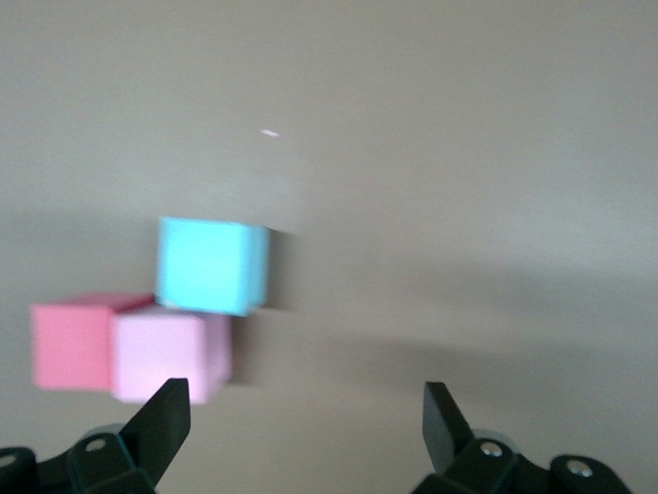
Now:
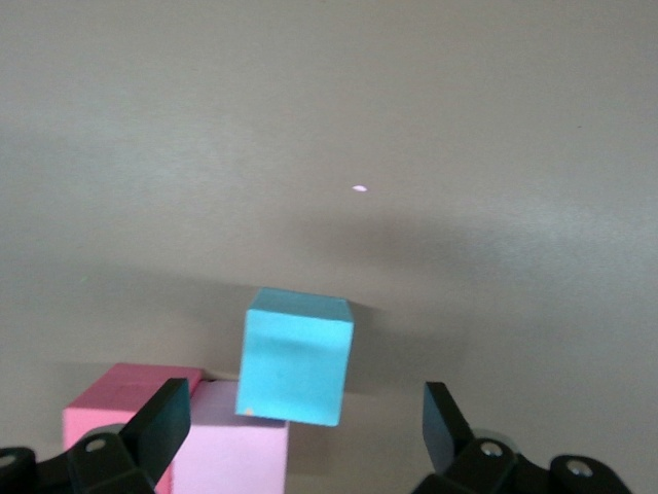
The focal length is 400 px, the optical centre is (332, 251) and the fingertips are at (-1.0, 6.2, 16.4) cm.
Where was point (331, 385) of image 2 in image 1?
[232, 280]
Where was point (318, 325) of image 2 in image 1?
[220, 232]
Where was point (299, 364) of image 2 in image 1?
[206, 265]
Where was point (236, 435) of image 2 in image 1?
[163, 324]
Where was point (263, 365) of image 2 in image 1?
[178, 267]
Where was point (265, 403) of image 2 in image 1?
[183, 297]
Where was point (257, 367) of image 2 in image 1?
[174, 269]
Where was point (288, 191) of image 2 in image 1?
[198, 136]
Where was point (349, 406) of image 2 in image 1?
[272, 321]
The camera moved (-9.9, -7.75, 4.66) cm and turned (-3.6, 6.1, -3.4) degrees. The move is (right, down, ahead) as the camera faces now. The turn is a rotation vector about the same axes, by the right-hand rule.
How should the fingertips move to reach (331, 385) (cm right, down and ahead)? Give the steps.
Match in image 1: (232, 280)
Lens distortion: small
Corrected for the turn = (232, 280) rotated by (3.6, -6.1, 3.4) degrees = (185, 248)
Parallax in x = 185 - 331 = -146 px
Pixels from centre = 185 - 332 = -147 px
Depth = (focal length * move right - pixels from centre * move ahead) / parallax = (400 * (-9.9) - (-147) * 4.66) / (-146) = (-3960 - (-685.02)) / (-146) = -3274.98 / (-146) = 22.4 cm
Right of the camera = (x - centre x) * depth / focal length = (331 - 332) * 22.4 / 400 = -0.1 cm
Down from the camera = (y - centre y) * depth / focal length = (385 - 251) * 22.4 / 400 = 7.5 cm
Offset = (right, down, depth) - fingertips = (-0.1, 7.5, 22.4) - (-1.0, 6.2, 16.4) = (0.9, 1.3, 6.0) cm
If I closed now, would that point be between the fingertips? no
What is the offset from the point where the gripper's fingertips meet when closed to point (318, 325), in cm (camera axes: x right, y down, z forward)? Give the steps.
Match in image 1: (220, 232)
Lens distortion: small
Corrected for the turn = (220, 232) rotated by (3.6, -6.1, 3.4) degrees = (174, 197)
Parallax in x = 174 - 318 = -144 px
Pixels from centre = 174 - 332 = -158 px
Depth = (focal length * move right - pixels from centre * move ahead) / parallax = (400 * (-9.9) - (-158) * 4.66) / (-144) = (-3960 - (-736.28)) / (-144) = -3223.72 / (-144) = 22.4 cm
Right of the camera = (x - centre x) * depth / focal length = (318 - 332) * 22.4 / 400 = -0.8 cm
Down from the camera = (y - centre y) * depth / focal length = (325 - 251) * 22.4 / 400 = 4.1 cm
Offset = (right, down, depth) - fingertips = (-0.8, 4.1, 22.4) - (-1.0, 6.2, 16.4) = (0.2, -2.1, 6.0) cm
If I closed now, would that point be between the fingertips? no
